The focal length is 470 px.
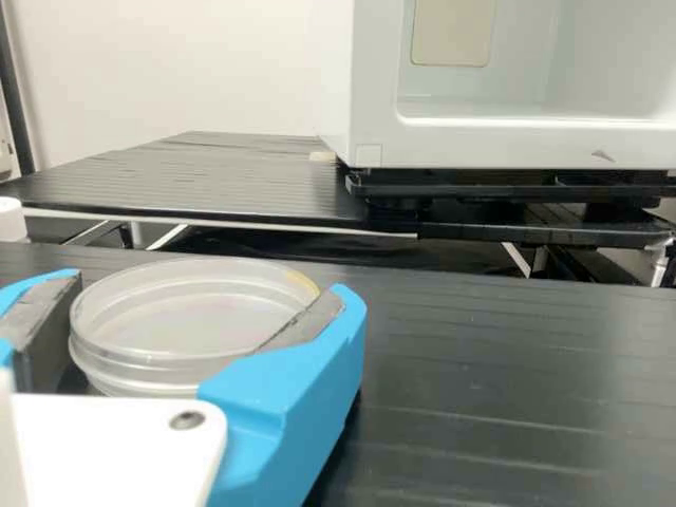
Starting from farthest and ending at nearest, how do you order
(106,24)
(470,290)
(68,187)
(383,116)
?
(106,24), (68,187), (383,116), (470,290)

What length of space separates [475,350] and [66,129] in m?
1.07

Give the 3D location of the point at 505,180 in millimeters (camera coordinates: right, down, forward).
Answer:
(125, -54, 355)

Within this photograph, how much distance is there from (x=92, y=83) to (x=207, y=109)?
0.780 feet

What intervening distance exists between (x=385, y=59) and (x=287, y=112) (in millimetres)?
654

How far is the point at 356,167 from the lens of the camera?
0.34 m

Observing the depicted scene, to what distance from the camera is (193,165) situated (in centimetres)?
57.3

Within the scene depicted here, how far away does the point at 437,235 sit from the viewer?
1.188ft

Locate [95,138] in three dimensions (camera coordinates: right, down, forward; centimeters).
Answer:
(-50.7, -23.9, 100.3)

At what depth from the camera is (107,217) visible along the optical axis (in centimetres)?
38.8

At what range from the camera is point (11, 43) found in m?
0.95

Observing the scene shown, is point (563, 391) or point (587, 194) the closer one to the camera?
point (563, 391)

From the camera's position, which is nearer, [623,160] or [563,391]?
[563,391]

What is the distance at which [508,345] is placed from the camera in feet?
0.59

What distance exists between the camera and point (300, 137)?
0.86 meters

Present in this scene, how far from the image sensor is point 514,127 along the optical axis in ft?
1.11

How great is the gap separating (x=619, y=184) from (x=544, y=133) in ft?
0.24

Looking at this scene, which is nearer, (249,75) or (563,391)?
(563,391)

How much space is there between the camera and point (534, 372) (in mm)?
165

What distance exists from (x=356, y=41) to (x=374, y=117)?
0.05 metres

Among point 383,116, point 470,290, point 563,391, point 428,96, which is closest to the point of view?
point 563,391

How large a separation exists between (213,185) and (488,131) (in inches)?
10.61

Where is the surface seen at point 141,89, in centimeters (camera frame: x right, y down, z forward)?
(-39.2, -32.6, 95.4)
